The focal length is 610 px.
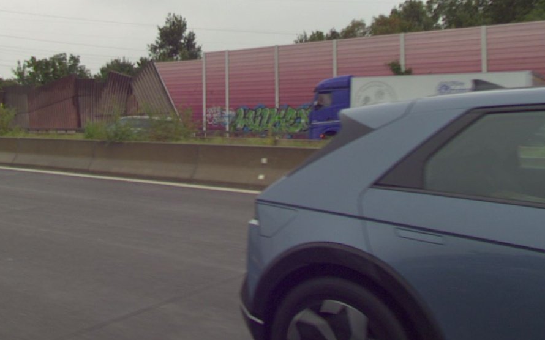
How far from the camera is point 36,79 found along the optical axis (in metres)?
62.9

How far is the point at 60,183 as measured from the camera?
13018 millimetres

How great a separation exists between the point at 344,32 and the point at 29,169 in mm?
26361

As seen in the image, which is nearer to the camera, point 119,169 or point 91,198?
point 91,198

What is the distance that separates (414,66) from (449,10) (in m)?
38.4

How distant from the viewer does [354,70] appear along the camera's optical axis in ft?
112

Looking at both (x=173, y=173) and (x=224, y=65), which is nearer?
(x=173, y=173)

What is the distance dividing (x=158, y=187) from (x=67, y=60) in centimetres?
5917

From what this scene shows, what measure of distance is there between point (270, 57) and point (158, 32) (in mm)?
18779

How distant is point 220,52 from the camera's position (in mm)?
39701

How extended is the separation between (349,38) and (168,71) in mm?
12678

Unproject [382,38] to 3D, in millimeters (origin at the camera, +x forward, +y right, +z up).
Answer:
(32994, 5768, 6841)

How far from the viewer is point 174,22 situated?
52.4 meters

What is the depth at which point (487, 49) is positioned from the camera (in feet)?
98.5

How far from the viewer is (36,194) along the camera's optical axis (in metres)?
11.3

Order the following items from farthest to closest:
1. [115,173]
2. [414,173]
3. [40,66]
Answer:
[40,66], [115,173], [414,173]

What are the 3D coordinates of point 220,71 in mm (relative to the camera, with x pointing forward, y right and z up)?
(39703, -3416, 6309)

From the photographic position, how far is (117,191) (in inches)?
456

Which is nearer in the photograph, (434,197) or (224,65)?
(434,197)

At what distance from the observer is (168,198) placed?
1072 cm

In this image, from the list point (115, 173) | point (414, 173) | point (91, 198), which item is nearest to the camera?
point (414, 173)

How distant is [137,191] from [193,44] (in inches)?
1790

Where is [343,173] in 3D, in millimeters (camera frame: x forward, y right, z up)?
(3968, 436, -18)
